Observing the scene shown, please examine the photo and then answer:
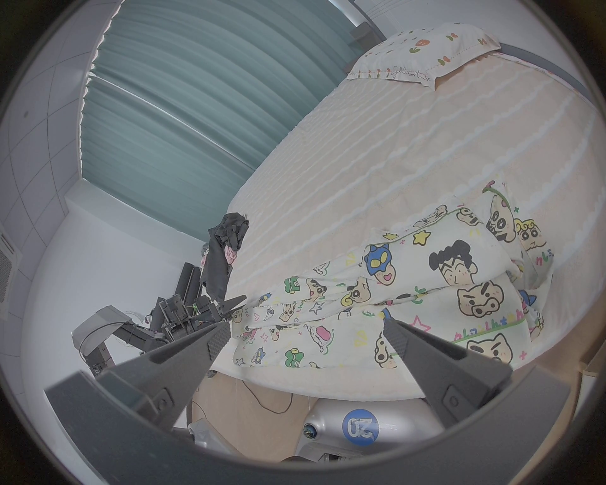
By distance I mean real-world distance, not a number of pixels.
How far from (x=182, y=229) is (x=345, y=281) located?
2.85 metres

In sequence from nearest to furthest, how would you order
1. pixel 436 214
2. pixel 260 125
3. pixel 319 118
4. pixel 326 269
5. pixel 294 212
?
pixel 436 214 < pixel 326 269 < pixel 294 212 < pixel 319 118 < pixel 260 125

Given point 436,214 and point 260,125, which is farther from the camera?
point 260,125

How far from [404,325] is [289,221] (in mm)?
444

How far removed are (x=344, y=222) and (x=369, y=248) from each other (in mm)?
121

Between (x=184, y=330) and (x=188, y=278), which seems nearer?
(x=184, y=330)

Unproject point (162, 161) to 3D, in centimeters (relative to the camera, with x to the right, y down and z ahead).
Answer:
(-161.0, -93.7, 138.9)

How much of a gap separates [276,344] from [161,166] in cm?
225.8

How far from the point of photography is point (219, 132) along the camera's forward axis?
1.30 meters

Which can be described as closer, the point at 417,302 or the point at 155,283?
the point at 417,302

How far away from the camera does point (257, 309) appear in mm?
381

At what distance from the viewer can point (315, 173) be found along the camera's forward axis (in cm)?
49.9

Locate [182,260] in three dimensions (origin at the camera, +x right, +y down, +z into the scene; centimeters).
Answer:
(-188.2, 27.6, 220.2)

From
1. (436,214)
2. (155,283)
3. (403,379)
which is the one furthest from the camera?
(155,283)

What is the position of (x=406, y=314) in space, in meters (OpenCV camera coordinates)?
(0.114, 0.078, 0.152)

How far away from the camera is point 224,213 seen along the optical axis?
212.2cm

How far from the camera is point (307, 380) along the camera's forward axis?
0.23m

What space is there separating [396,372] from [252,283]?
0.45 m

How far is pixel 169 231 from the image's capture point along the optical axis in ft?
7.11

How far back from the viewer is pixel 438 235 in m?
0.15

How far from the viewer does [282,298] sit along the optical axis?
33.5 cm

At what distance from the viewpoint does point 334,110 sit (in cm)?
64.6

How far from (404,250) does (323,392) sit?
25.1 centimetres
